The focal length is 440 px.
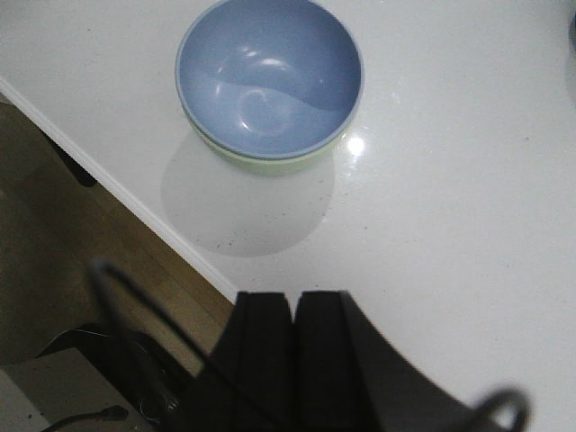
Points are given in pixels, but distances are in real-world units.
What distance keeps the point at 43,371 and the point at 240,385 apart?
78.1 cm

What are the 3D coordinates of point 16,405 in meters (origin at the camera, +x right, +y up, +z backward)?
(-0.364, -0.271, -0.604)

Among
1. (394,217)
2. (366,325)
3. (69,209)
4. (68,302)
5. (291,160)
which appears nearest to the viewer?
(366,325)

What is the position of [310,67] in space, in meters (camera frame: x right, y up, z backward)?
(0.021, 0.115, -0.369)

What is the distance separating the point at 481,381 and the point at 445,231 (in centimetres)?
10.9

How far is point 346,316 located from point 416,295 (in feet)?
0.815

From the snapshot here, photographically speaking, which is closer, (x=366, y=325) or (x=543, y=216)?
(x=366, y=325)

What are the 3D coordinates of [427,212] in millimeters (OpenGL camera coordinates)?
(115, -6, -357)

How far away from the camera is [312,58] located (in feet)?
1.196

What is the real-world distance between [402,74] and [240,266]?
0.770 ft

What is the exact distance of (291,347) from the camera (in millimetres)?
90

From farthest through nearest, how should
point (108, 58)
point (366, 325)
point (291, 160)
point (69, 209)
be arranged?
point (69, 209) → point (108, 58) → point (291, 160) → point (366, 325)

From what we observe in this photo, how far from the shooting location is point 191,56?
1.078ft

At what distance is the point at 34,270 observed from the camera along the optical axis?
1.110 m

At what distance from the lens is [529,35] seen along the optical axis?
43.8cm

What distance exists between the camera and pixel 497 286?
1.097 ft

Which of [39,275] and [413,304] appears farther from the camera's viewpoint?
[39,275]

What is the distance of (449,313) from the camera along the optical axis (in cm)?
32.6

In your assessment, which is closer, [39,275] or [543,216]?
[543,216]

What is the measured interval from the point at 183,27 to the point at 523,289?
374mm

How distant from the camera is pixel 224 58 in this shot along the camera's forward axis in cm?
35.7

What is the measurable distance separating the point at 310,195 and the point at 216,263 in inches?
3.64

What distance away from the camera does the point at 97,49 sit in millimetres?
415
